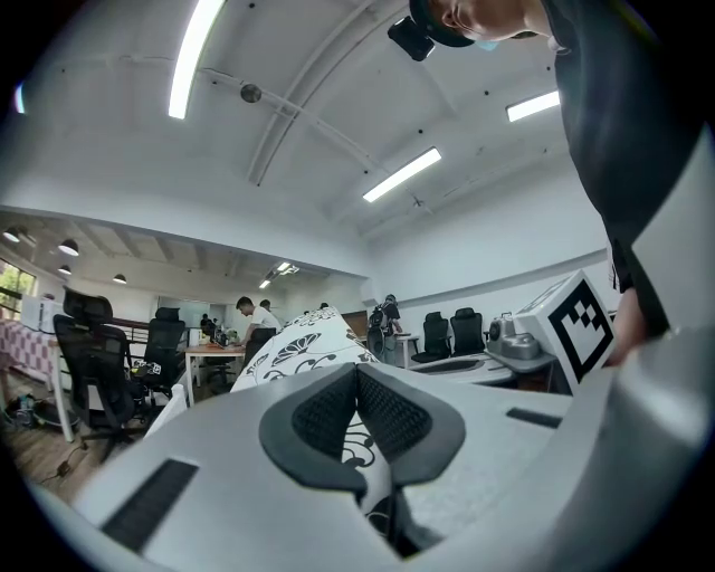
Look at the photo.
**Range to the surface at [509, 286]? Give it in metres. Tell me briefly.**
The surface at [509, 286] has a depth from the camera of 2.07 meters.

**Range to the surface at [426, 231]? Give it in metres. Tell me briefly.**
The surface at [426, 231] has a depth from the camera of 3.15 meters.

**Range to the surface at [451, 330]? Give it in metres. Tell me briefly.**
The surface at [451, 330] has a depth from the camera of 2.59 meters.

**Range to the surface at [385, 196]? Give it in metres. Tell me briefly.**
The surface at [385, 196] has a depth from the camera of 2.92 meters.

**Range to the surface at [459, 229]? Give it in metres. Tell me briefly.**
The surface at [459, 229] has a depth from the camera of 2.68 meters.

